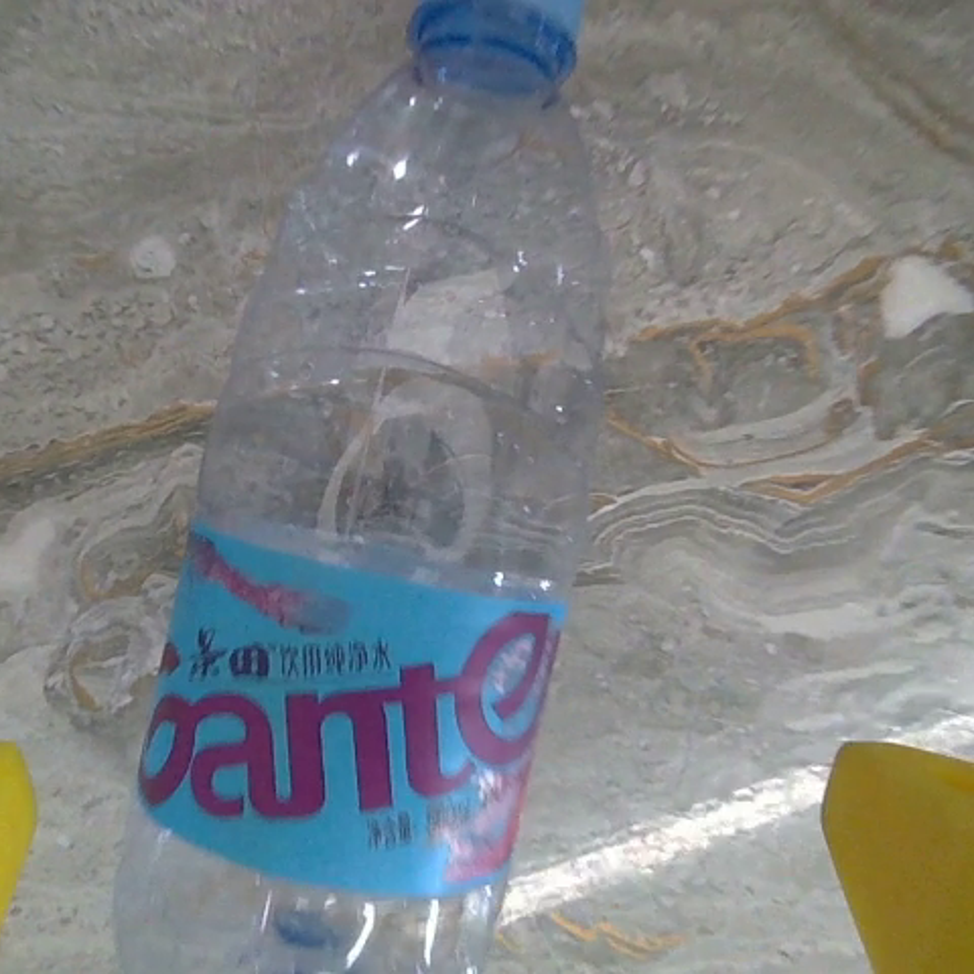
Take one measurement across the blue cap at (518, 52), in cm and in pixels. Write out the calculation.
Actual size ≈ 3.1 cm
Edges: (412, 52), (577, 52)
Size in the image = 577 − 412 = 165 px
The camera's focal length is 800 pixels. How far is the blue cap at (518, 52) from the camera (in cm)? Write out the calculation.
Distance = focal length × actual size ÷ size in the image = 800 × 3.1 ÷ 165 = 15.0 cm
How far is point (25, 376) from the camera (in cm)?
18.6
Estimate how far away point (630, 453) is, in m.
0.186
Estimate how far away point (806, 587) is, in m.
0.187
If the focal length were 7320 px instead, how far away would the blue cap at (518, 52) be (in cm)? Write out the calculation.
Distance = focal length × actual size ÷ size in the image = 7320 × 3.1 ÷ 165 = 137.5 cm
